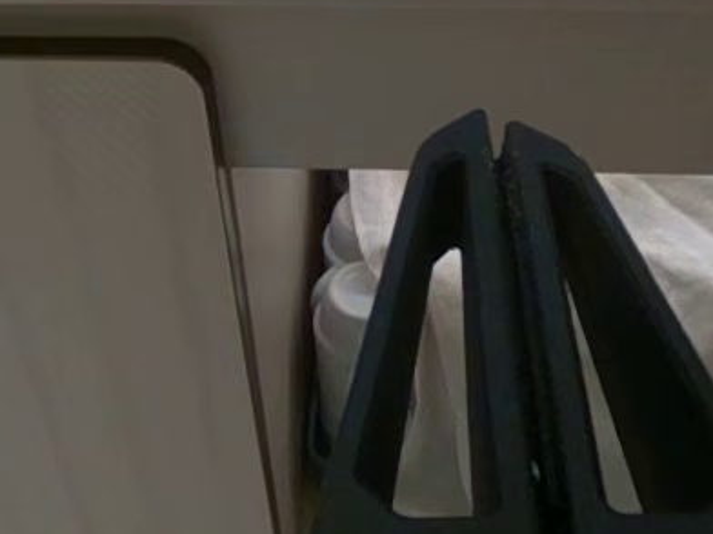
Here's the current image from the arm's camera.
Is it the point at x=57, y=435 or the point at x=100, y=233 that's closer to the camera?
A: the point at x=57, y=435
B: the point at x=100, y=233
B
Is the point at x=170, y=235 located more distant from the camera compared to the point at x=157, y=384?
A: Yes
B: No
B
Please tell me the depth of the point at x=179, y=97 as seen from the camera.
A: 480 mm
B: 110 mm
C: 52 mm
D: 229 mm
A
Distance between the point at x=57, y=435 and the point at x=170, y=235 please
A: 178 mm
B: 380 mm
C: 809 mm
A
distance camera the point at x=653, y=28
A: 450 mm
B: 807 mm
A
